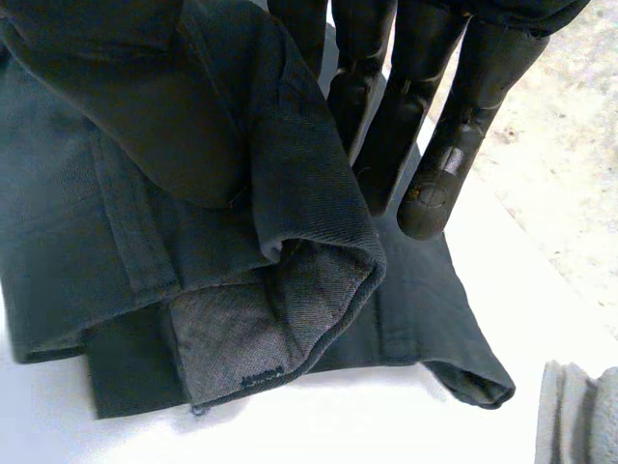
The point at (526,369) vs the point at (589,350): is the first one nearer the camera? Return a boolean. true
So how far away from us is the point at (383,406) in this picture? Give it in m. 0.218
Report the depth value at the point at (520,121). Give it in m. 0.563
